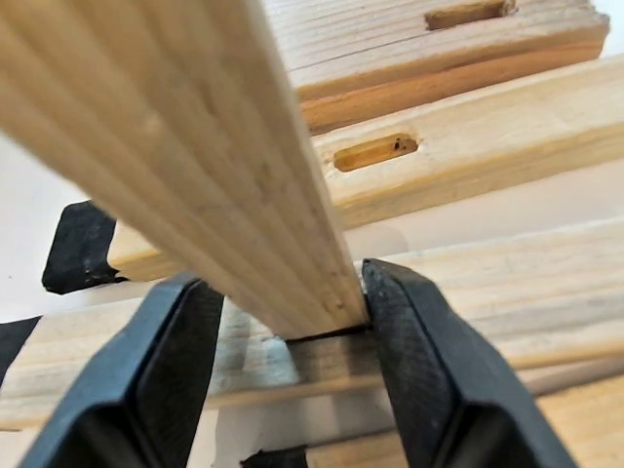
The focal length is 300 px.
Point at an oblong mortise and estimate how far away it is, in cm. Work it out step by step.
Pixel: (373, 151)
Edges: (333, 163), (414, 140)
Span in the image = sqrt((414 - 333)^2 + (163 - 140)^2) = 84 px
Actual span: about 3.5 cm
Depth = focal length * actual span / span in the image = 300 * 3.5 / 84 = 12.5 cm
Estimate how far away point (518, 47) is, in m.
0.13
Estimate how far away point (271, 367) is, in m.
0.09
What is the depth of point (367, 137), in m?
0.13
